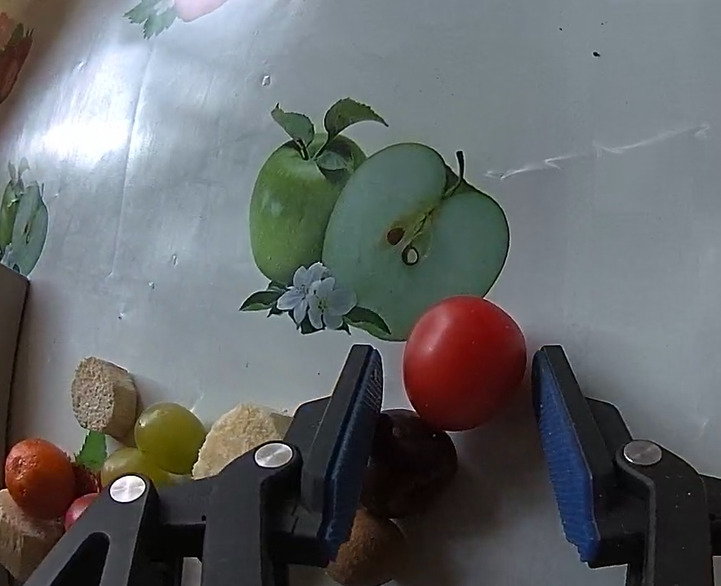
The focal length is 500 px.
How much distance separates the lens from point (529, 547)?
10.9cm

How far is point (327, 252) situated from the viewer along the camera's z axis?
15.9 centimetres

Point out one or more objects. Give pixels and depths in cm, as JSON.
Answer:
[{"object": "tomato", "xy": [465, 361], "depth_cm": 10.6}, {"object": "table", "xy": [686, 60], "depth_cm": 12.0}]

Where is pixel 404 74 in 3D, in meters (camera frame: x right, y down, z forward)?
(0.014, -0.075, 0.161)

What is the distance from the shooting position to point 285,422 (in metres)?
0.12

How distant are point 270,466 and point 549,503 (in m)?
0.07

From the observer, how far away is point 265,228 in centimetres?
17.2

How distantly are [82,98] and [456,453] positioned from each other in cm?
27.4

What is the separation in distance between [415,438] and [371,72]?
124 millimetres

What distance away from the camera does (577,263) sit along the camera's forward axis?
0.12m

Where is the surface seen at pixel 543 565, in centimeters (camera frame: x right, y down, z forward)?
(4.1, 6.9, 10.6)

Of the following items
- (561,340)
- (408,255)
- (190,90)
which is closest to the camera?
(561,340)

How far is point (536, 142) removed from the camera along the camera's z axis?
137 mm

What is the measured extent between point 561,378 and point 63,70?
341 millimetres

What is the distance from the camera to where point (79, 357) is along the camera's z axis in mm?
210

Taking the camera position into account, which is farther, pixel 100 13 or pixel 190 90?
pixel 100 13

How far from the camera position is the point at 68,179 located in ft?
0.80

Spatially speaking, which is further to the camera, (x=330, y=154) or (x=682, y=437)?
(x=330, y=154)
